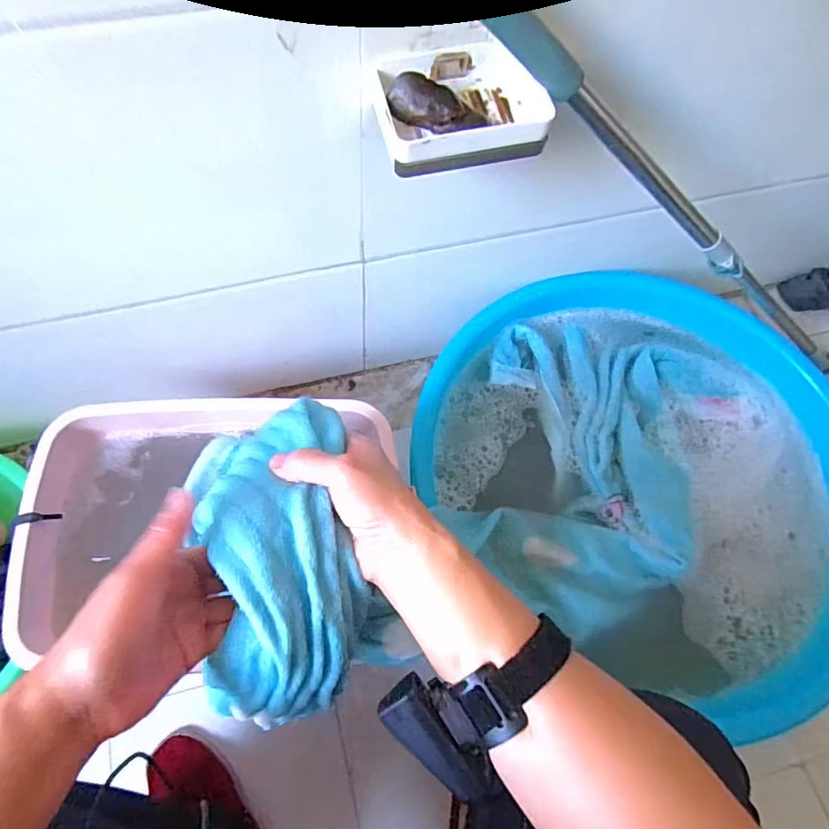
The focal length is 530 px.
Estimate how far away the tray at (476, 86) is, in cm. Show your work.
Opposite edges: (379, 126), (546, 90)
Physical size ≈ 14.0 cm
Size in pixels = sqrt((546 - 379)^2 + (126 - 90)^2) = 171 px
Distance from the camera = focal length * physical size / size in pixels = 530 * 14.0 / 171 = 43.4 cm
